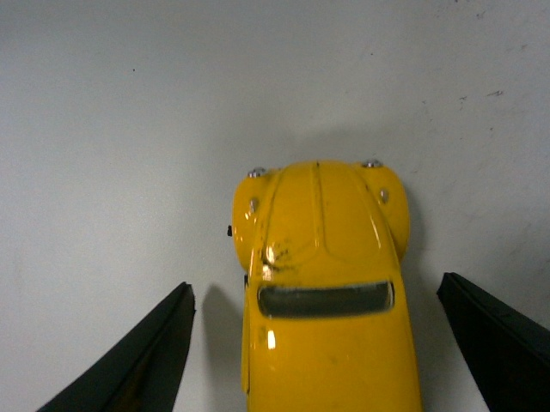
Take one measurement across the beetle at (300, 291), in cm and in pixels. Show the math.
True size ≈ 3.8 cm
Edges: (244, 295), (403, 284)
Size in the image = √((403 − 244)² + (295 − 284)²) = 159 px
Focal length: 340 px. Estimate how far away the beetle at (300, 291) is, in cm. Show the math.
Depth = focal length × true size ÷ size in the image = 340 × 3.8 ÷ 159 = 8.1 cm
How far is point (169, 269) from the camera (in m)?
0.12
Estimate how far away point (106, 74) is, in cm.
13.4
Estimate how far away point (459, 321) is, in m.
0.09
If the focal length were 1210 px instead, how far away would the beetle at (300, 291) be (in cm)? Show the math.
Depth = focal length × true size ÷ size in the image = 1210 × 3.8 ÷ 159 = 28.9 cm
